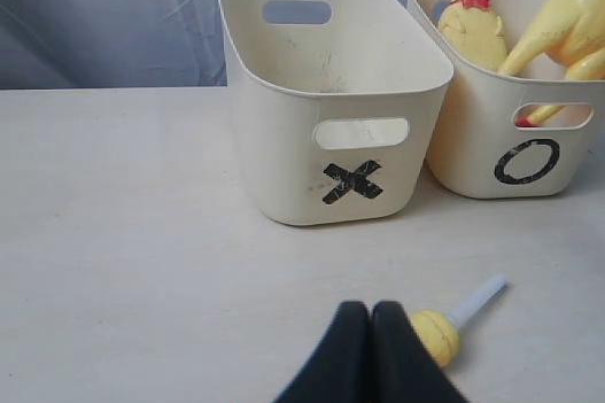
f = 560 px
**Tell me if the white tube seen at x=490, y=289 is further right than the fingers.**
Yes.

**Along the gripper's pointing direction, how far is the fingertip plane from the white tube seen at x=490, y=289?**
31.2 centimetres forward.

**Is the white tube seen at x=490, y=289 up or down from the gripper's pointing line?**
Down.

